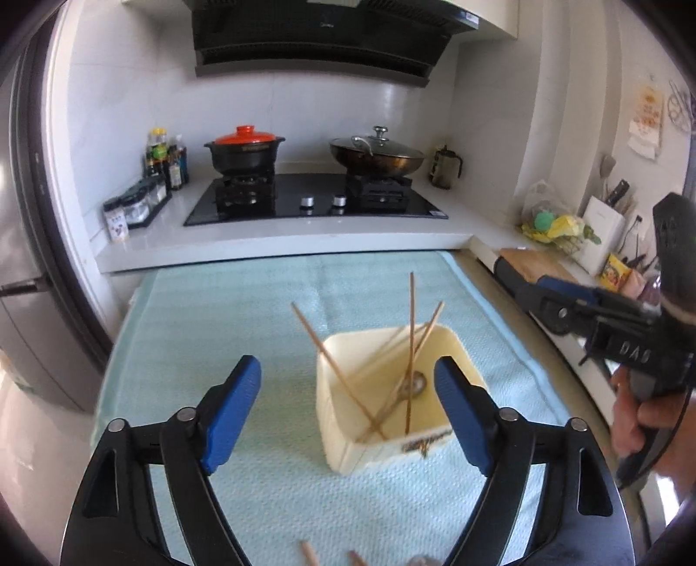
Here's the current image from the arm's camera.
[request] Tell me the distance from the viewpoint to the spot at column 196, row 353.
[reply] 37.9 cm.
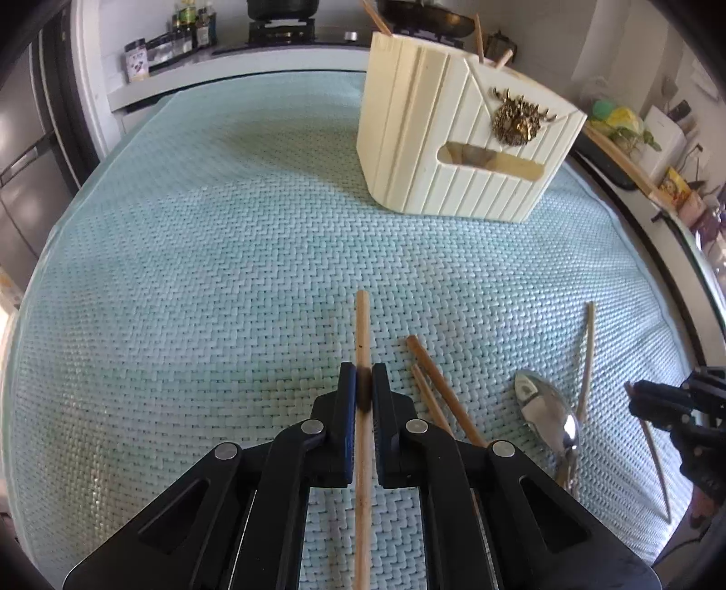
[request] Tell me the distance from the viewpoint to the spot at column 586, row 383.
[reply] 14.3 cm.
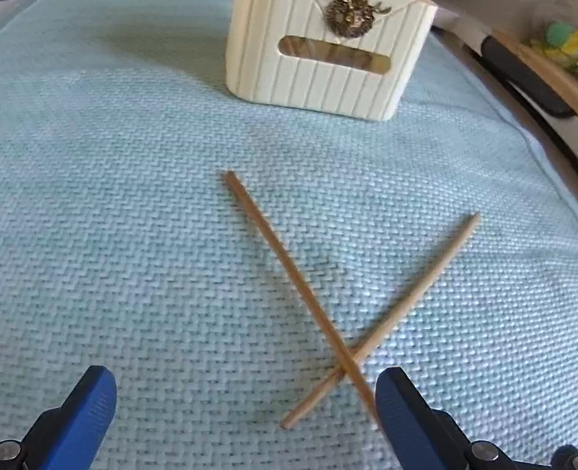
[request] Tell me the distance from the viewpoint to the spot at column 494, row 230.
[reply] 29.1 cm.
